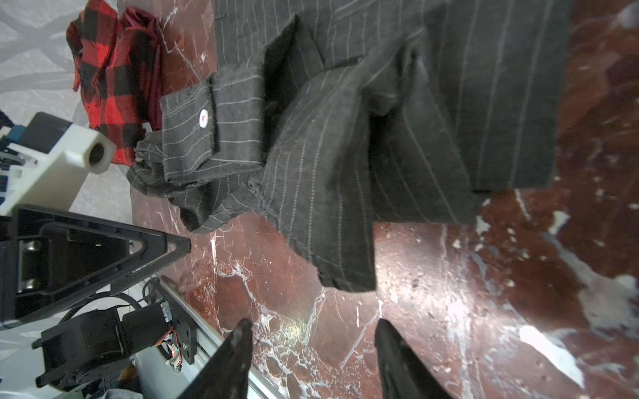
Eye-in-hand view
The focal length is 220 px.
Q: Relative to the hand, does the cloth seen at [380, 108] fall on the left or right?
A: Right.
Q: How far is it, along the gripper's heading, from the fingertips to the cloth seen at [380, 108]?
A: 1.6 inches.
